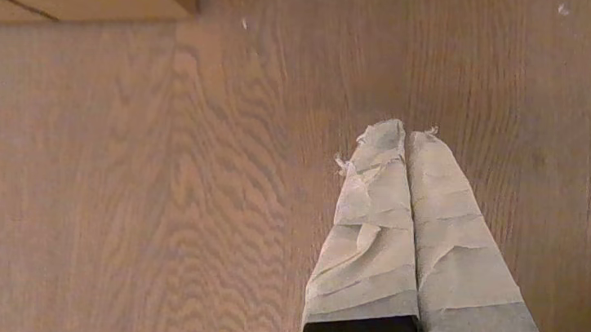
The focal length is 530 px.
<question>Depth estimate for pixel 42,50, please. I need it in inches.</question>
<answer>~24.4 in</answer>
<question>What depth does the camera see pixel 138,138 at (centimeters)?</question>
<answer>~60.2 cm</answer>
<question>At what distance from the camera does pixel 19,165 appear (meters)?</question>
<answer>~0.623 m</answer>
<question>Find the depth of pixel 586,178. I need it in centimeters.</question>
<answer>~53.0 cm</answer>
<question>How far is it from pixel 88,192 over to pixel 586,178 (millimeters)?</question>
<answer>~539 mm</answer>
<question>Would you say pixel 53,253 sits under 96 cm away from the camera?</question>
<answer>yes</answer>
